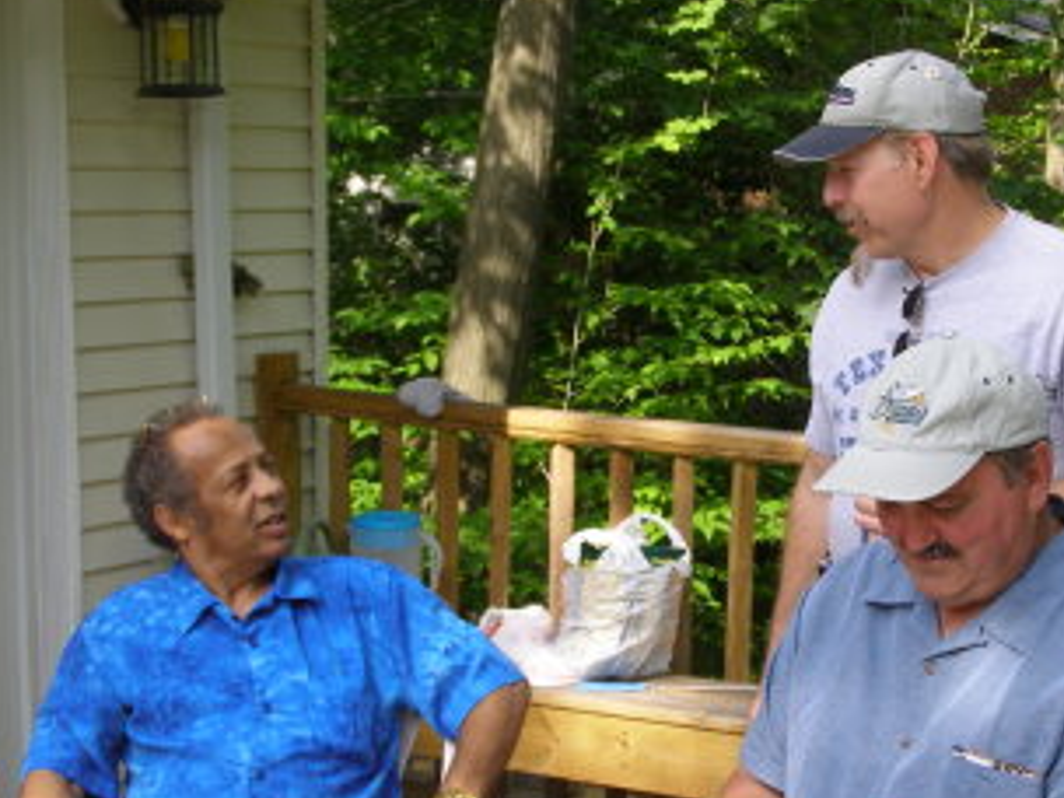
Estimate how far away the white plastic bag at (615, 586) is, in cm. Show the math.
Endpoints: (633, 512), (633, 680)
Physical size ≈ 35.2 cm
Size in pixels = 680 - 512 = 168 px
Focal length ≈ 2090 px
Depth = focal length × physical size / size in pixels = 2090 × 35.2 / 168 = 437.9 cm
